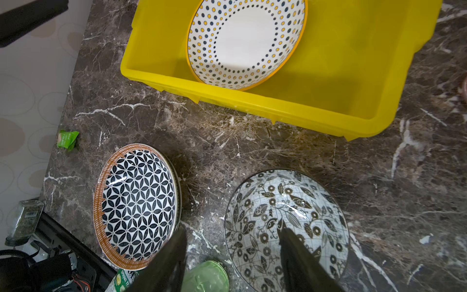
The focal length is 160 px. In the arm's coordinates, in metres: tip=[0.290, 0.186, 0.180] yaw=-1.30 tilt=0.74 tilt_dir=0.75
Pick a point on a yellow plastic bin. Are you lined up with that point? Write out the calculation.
Yellow plastic bin: at (334, 90)
Going straight down, the gripper lands at: (269, 203)
Offset right in the picture: about 0.092 m
Offset up in the picture: about 0.144 m
Picture right, in the arm's axes = (cos(yaw), sin(yaw)) = (cos(-1.30), sin(-1.30)) = (0.267, -0.964)
Picture up, in the arm's axes = (-sin(yaw), cos(yaw)) = (0.964, 0.267)
Move = offset right * picture right + offset up * picture up = 0.092 * (0.267, -0.964) + 0.144 * (0.964, 0.267) = (0.163, -0.050) m
New position = tip + move = (0.290, 0.186) + (0.163, -0.050) = (0.453, 0.136) m
Distance to move = sqrt(0.163^2 + (-0.050)^2) = 0.170 m
Lined up (within 0.02 m)? 0.170 >= 0.02, so no
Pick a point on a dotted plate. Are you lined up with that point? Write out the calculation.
Dotted plate: at (245, 34)
Going straight down, the gripper lands at: (269, 203)
Offset right in the picture: about -0.035 m
Offset up in the picture: about 0.259 m
Picture right, in the arm's axes = (cos(yaw), sin(yaw)) = (cos(-1.30), sin(-1.30)) = (0.267, -0.964)
Picture up, in the arm's axes = (-sin(yaw), cos(yaw)) = (0.964, 0.267)
Move = offset right * picture right + offset up * picture up = -0.035 * (0.267, -0.964) + 0.259 * (0.964, 0.267) = (0.240, 0.103) m
New position = tip + move = (0.290, 0.186) + (0.240, 0.103) = (0.530, 0.289) m
Distance to move = sqrt(0.240^2 + 0.103^2) = 0.261 m
Lined up (within 0.02 m)? 0.261 >= 0.02, so no
